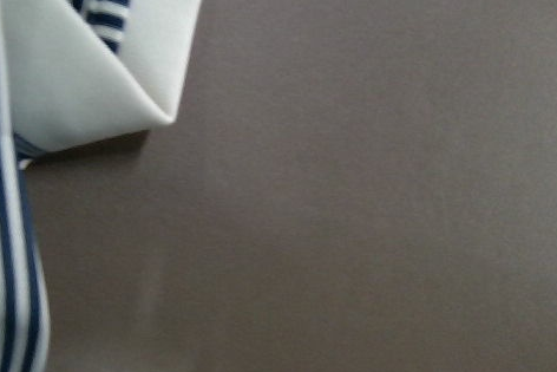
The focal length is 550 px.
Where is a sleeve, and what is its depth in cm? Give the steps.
Location: (98, 10)
Edges: (5, 44), (190, 44)
Span in the image = 190 - 5 = 185 px
Physical span ≈ 5.0 cm
Depth = focal length * physical span / span in the image = 550 * 5.0 / 185 = 14.9 cm
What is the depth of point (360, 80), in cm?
18.4
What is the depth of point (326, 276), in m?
0.185
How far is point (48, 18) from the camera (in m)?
0.141
